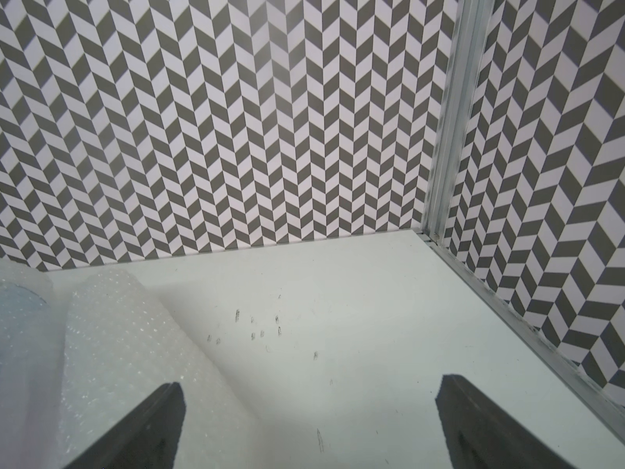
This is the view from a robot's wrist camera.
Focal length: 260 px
* **fingertips to the wrap located at (127, 324) along approach axis:** 105 mm
* **lateral gap to the wrap located at (127, 324):** left by 135 mm
